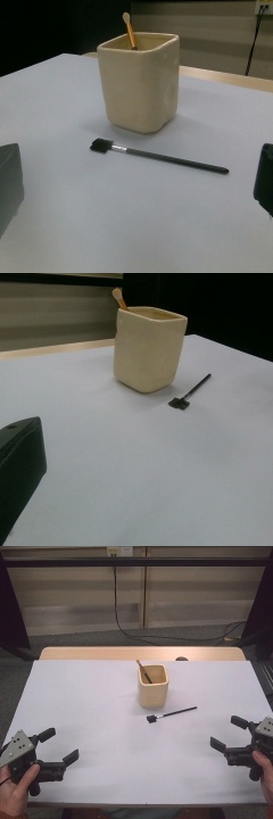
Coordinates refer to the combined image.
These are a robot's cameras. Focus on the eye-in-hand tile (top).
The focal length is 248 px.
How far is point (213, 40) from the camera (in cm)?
143.9
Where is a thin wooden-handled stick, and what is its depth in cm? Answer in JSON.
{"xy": [128, 30], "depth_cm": 33.3}
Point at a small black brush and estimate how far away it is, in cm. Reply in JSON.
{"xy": [158, 155], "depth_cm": 28.4}
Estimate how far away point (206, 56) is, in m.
1.507
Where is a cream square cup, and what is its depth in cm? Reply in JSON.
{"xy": [139, 83], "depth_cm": 28.0}
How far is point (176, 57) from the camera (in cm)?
30.2
